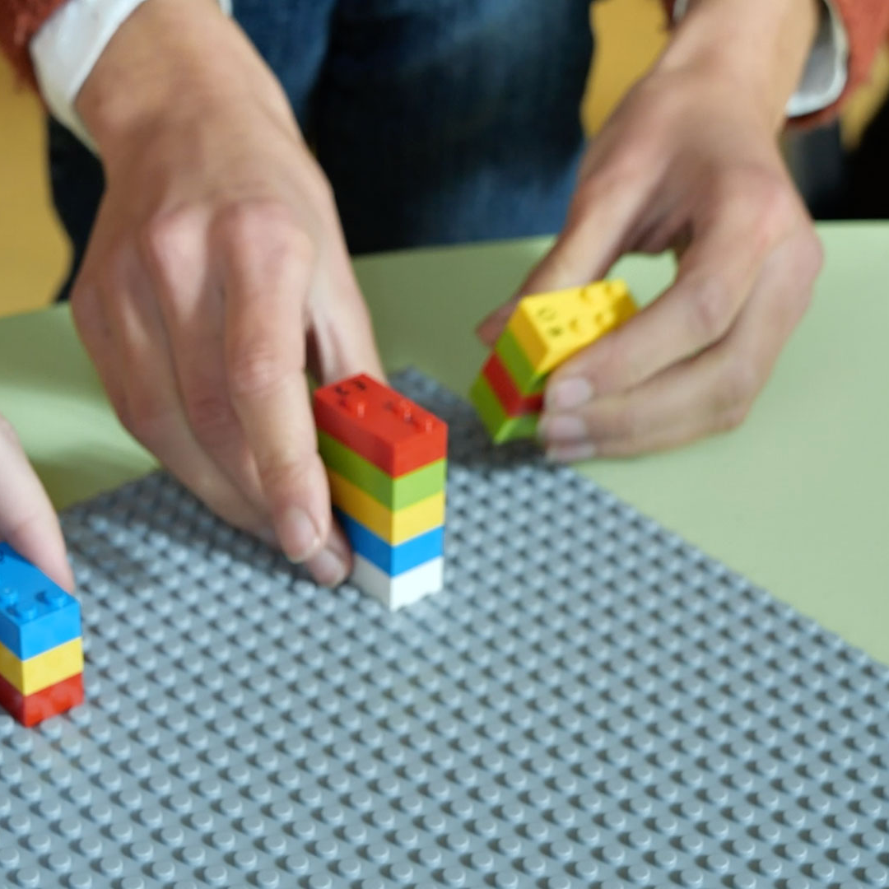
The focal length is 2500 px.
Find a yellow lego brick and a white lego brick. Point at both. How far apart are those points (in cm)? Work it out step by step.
Yellow lego brick: at (568, 322), depth ≈ 64.6 cm
White lego brick: at (397, 584), depth ≈ 59.5 cm
Gap across the image ≈ 7.9 cm
Depth gap = 64.6 - 59.5 = 5.1 cm
Distance = sqrt(gap across the image^2 + depth gap^2) = sqrt(7.9^2 + 5.1^2) = 9.4 cm
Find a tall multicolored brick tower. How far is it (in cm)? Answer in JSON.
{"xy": [386, 486], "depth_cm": 58.7}
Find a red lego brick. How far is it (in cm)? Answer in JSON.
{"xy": [381, 424], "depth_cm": 59.1}
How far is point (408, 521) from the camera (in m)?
0.591
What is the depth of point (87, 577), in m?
0.607
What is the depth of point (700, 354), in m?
0.662
